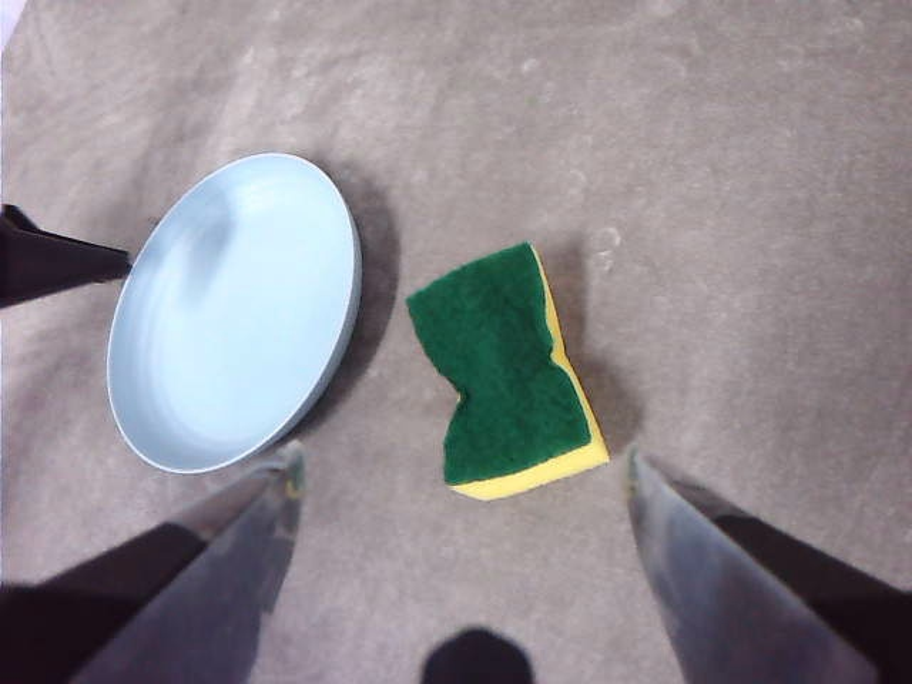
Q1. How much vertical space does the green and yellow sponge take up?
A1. 1.4 in

